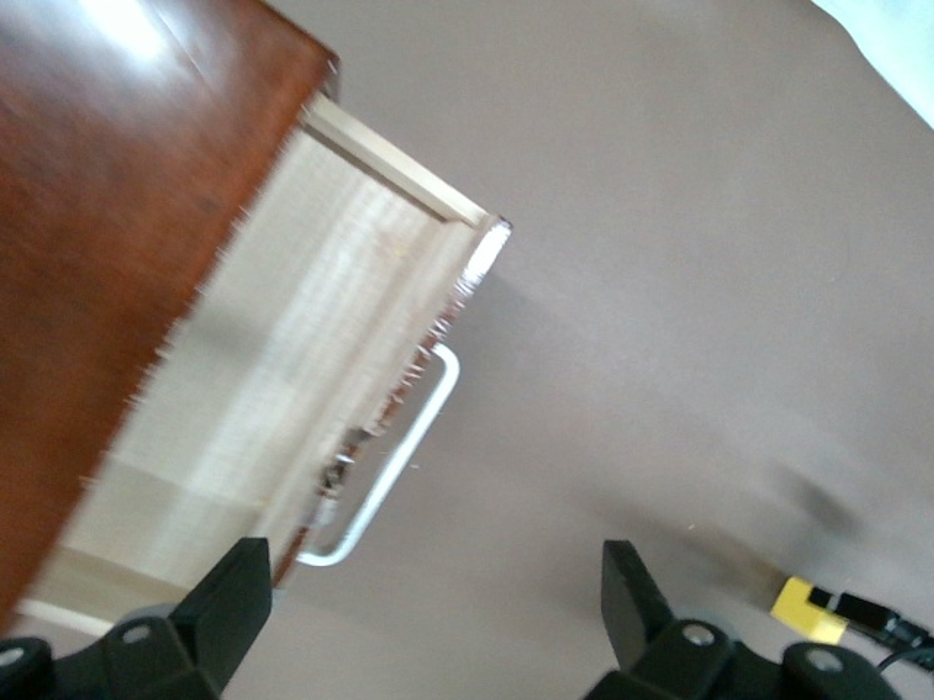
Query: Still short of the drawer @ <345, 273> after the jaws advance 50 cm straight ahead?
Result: no
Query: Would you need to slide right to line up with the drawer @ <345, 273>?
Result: no
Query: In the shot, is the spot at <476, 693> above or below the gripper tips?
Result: below
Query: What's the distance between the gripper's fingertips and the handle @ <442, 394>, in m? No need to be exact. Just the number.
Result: 0.35
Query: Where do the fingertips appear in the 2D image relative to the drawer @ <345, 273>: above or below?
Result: below
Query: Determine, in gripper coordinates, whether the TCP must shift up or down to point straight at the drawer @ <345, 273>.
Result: up
